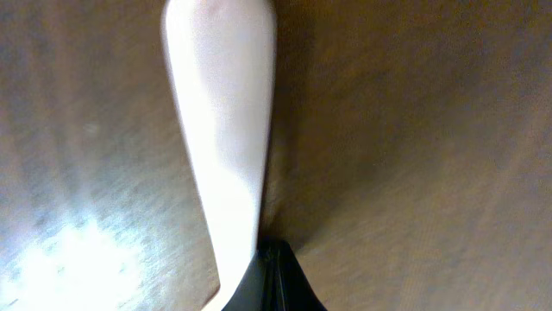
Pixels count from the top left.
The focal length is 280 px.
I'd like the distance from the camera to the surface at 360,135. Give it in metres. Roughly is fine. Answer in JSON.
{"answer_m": 0.08}
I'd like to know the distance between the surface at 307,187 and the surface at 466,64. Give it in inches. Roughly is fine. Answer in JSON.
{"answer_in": 2}
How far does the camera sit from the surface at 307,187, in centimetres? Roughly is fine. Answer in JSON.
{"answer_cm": 9}
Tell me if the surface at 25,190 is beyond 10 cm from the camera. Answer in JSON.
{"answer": false}
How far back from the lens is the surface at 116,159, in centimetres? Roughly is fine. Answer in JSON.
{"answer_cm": 7}
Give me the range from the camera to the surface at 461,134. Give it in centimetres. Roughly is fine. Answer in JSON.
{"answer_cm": 8}
